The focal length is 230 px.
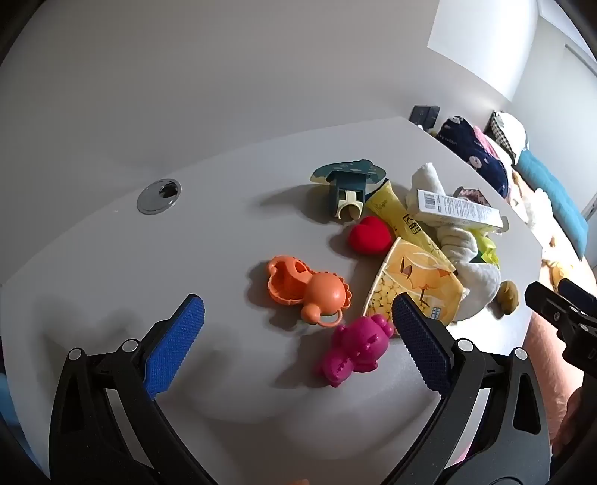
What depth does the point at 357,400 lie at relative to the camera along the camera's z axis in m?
0.152

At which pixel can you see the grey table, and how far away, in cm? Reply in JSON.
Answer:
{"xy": [149, 261], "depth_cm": 20.2}

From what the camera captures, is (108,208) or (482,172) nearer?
(108,208)

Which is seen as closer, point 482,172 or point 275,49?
point 275,49

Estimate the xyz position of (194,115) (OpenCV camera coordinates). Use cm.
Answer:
(-13.6, -15.8, 24.6)

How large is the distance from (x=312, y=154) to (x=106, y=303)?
336 millimetres

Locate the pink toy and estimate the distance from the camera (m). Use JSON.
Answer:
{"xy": [355, 349], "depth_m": 0.145}

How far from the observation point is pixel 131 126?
20.0 centimetres

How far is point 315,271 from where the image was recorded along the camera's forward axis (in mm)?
219

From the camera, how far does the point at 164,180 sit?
0.883ft

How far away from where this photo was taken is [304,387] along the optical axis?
156mm

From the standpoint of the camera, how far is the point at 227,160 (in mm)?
305

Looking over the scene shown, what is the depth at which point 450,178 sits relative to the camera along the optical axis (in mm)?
361

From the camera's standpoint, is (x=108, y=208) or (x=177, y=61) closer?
(x=177, y=61)

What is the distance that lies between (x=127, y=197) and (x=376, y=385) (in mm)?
363

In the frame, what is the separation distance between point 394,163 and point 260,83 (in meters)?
0.249

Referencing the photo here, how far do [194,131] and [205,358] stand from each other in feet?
0.888

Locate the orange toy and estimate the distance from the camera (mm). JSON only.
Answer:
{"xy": [306, 291], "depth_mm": 181}

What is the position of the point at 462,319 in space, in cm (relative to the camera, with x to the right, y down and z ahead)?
(18.0, 9.1, 19.5)

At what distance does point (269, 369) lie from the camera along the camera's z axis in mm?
162
